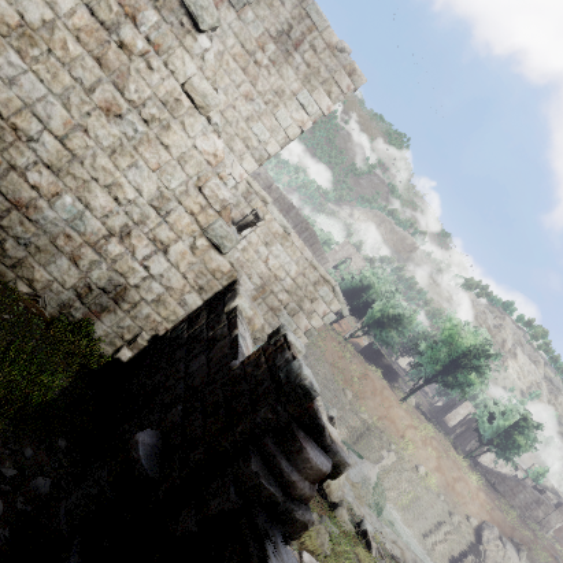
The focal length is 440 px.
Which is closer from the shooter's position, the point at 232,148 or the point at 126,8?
the point at 126,8

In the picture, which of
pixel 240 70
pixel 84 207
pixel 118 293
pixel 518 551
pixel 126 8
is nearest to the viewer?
pixel 126 8

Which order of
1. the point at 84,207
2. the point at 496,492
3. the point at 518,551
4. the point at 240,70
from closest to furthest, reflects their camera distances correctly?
1. the point at 84,207
2. the point at 240,70
3. the point at 518,551
4. the point at 496,492

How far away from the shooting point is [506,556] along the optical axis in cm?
4120

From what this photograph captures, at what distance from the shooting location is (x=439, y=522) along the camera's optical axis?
4082 centimetres

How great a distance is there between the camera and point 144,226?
348 inches

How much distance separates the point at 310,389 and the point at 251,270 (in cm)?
1066

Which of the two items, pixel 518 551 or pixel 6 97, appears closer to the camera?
pixel 6 97

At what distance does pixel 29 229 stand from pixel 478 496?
51578mm

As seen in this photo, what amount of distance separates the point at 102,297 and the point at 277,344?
5106 millimetres

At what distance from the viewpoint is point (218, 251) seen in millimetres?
9300

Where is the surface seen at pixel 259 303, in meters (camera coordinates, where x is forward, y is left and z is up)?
(15.49, 0.74, -0.74)

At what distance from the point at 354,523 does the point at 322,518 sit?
3048mm

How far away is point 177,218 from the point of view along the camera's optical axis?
893cm

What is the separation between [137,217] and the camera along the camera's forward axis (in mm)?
8751

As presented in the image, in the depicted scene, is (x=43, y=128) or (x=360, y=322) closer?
(x=43, y=128)

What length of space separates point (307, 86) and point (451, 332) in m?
40.2

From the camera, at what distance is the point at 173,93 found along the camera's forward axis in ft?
26.5

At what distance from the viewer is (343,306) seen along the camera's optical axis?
15.8 m

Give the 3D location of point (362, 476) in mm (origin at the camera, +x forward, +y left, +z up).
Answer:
(29742, -5429, -12841)

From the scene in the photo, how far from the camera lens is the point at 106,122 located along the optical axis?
316 inches

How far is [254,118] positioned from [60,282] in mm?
7313

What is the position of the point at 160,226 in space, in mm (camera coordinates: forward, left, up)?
(8913, 2428, 1130)
